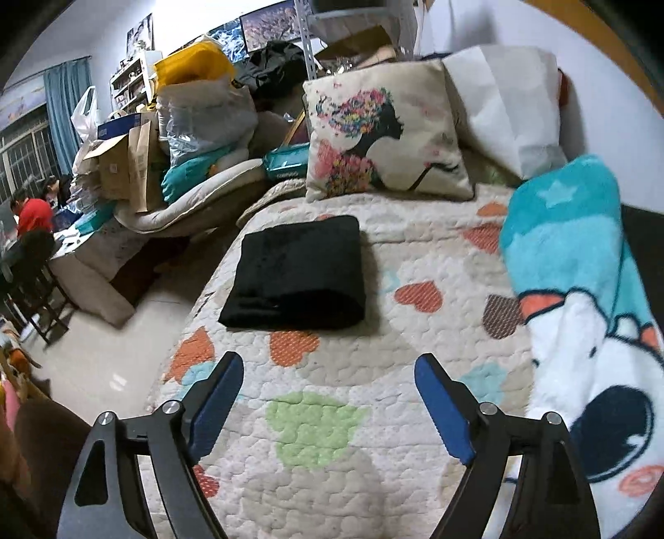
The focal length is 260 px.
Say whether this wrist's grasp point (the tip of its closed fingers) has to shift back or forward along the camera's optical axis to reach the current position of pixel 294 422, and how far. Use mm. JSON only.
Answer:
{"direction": "forward", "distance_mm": 90}

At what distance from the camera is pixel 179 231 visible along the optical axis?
701 mm

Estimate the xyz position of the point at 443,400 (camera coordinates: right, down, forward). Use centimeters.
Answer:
(4.3, 4.3, 8.2)

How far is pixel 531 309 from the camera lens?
22.6 cm

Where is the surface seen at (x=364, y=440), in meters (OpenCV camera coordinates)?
(0.032, 0.138, 0.196)

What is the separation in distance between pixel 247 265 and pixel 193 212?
44.5 cm

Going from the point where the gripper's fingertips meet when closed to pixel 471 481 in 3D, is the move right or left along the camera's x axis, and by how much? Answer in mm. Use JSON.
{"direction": "right", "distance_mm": 35}

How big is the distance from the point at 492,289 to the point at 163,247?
1419mm

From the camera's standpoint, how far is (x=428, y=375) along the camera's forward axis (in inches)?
3.91

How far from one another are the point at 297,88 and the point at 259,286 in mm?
1033

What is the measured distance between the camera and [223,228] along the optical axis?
4.787 feet

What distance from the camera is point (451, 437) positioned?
7.0 cm

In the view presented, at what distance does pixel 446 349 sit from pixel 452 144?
0.45 metres

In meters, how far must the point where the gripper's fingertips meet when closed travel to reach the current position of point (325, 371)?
0.14

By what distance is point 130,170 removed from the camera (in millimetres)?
661

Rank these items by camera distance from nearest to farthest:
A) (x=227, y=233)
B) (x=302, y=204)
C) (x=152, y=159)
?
1. (x=302, y=204)
2. (x=152, y=159)
3. (x=227, y=233)

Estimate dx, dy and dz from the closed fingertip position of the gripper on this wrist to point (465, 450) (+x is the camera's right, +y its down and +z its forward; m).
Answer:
(0.042, 0.015, -0.071)

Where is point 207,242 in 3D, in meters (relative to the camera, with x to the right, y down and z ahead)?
(-0.704, -0.252, 1.353)

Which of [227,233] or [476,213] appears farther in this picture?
[227,233]

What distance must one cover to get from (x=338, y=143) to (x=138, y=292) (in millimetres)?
1180

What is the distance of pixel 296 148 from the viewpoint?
2.177ft

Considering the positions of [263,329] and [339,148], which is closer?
[263,329]

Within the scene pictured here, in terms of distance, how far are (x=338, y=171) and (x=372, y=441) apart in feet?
1.65

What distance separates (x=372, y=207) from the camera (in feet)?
1.65

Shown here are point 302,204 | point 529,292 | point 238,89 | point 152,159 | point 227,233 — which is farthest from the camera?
point 227,233

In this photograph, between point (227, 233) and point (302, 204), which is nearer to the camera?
point (302, 204)

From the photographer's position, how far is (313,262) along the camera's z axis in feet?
1.02
